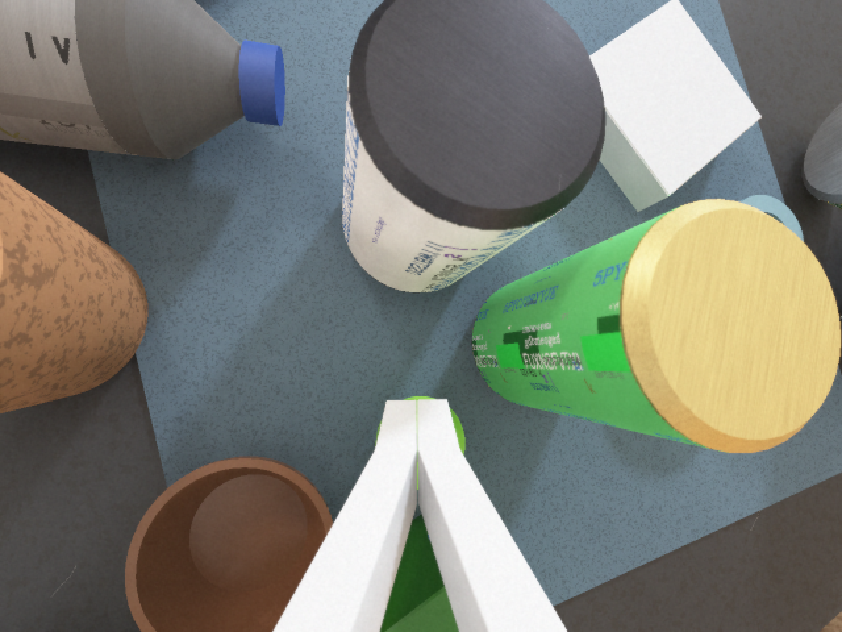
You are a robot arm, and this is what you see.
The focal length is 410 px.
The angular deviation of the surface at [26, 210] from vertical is 4 degrees.
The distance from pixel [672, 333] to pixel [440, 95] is 8.2 cm.
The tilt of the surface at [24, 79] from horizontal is 51 degrees.
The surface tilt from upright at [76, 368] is 4 degrees.
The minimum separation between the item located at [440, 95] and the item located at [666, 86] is 7.8 cm.
